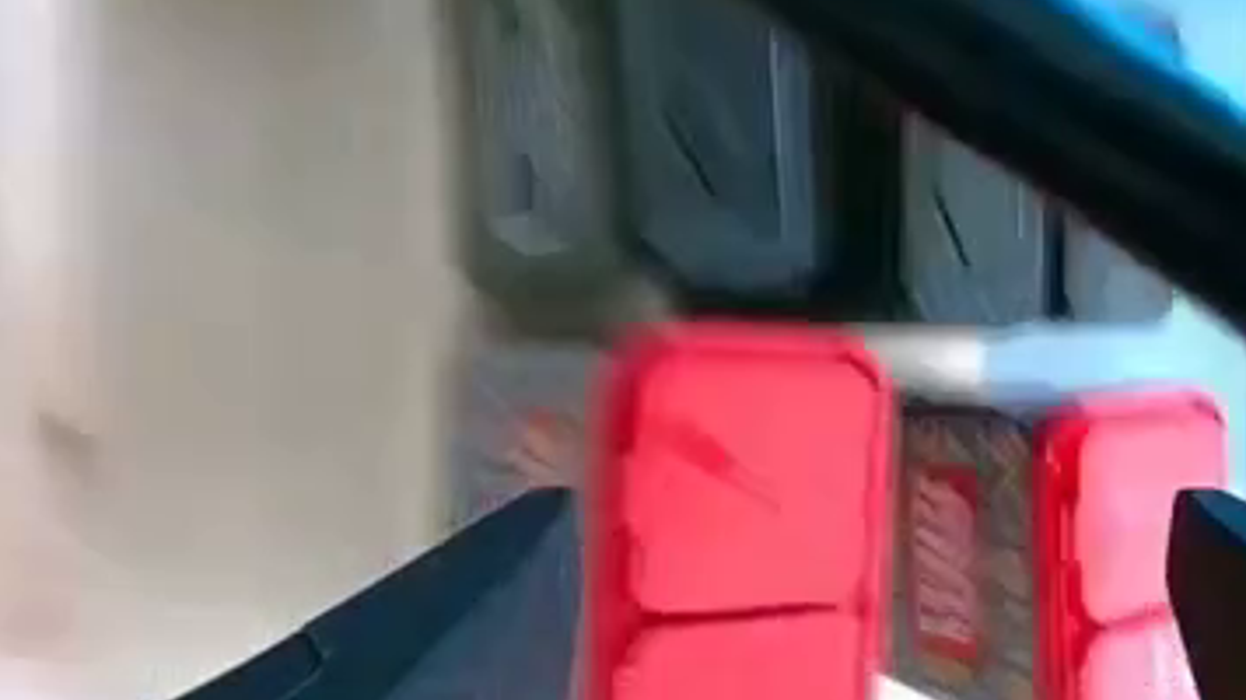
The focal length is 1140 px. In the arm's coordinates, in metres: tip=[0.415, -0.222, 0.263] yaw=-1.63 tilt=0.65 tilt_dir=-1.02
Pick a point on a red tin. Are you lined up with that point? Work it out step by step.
Red tin: at (736, 596)
Where the gripper would land if lowered straight down: (654, 476)
Error right in the image ~ 0.012 m
Error up in the image ~ -0.017 m
Image right, in the arm's axes = (cos(yaw), sin(yaw)) = (cos(-1.63), sin(-1.63)) = (-0.059, -0.998)
Image up, in the arm's axes = (-sin(yaw), cos(yaw)) = (0.998, -0.059)
Move = error right * image right + error up * image up = 0.012 * (-0.059, -0.998) + (-0.017) * (0.998, -0.059) = (-0.018, -0.011) m
Goal = tip + move = (0.415, -0.222) + (-0.018, -0.011) = (0.397, -0.233) m
Distance to move = sqrt((-0.018)**2 + (-0.011)**2) = 0.021 m
Lined up (within 0.02 m)? 0.021 >= 0.02, so no
